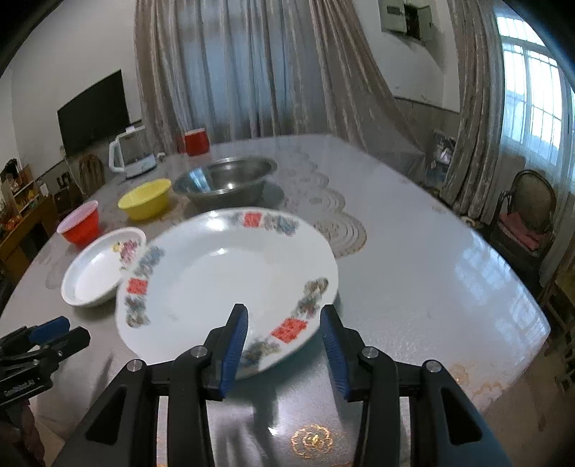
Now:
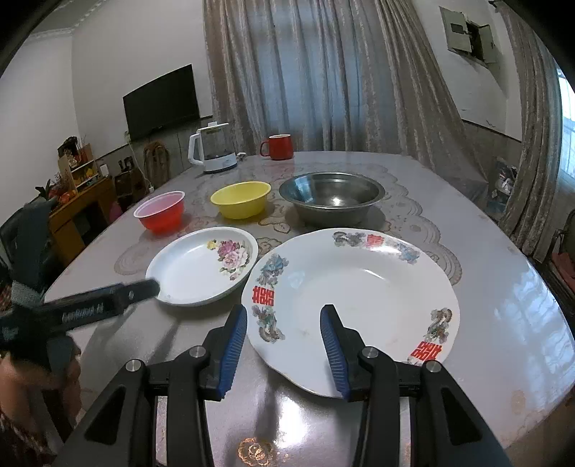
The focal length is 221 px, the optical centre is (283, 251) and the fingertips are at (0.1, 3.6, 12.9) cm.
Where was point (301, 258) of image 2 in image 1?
[177, 245]
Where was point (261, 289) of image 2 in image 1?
[135, 280]
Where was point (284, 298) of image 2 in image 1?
[158, 286]
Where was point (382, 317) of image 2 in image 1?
[258, 294]
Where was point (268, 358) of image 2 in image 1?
[132, 344]
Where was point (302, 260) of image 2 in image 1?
[178, 248]
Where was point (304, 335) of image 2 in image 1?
[174, 320]
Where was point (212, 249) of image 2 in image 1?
[116, 252]
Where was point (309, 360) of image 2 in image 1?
[179, 343]
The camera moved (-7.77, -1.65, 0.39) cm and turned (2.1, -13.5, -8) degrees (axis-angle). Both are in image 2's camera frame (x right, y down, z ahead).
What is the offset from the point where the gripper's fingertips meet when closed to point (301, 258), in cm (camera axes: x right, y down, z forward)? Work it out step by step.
Same point in image 1: (177, 245)
Lens distortion: too large to triangulate
Estimated depth ≈ 23.3 cm
Right of the camera = (x - centre x) · depth / focal length = (301 - 283) · 23.3 / 221 = 1.9 cm
Down from the camera = (y - centre y) · depth / focal length = (258 - 251) · 23.3 / 221 = 0.7 cm
From the fingertips = (right, down, depth) - fingertips = (1.9, 0.7, 23.3) - (0.1, 3.6, 12.9) = (1.8, -2.9, 10.4) cm
Between the fingers? no
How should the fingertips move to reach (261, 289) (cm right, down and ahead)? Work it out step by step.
Same point in image 1: (135, 280)
Lens distortion: too large to triangulate
Estimated depth ≈ 19.5 cm
Right of the camera = (x - centre x) · depth / focal length = (261 - 283) · 19.5 / 221 = -1.9 cm
Down from the camera = (y - centre y) · depth / focal length = (289 - 251) · 19.5 / 221 = 3.4 cm
From the fingertips = (right, down, depth) - fingertips = (-1.9, 3.4, 19.5) - (0.1, 3.6, 12.9) = (-2.0, -0.2, 6.6) cm
Between the fingers? no
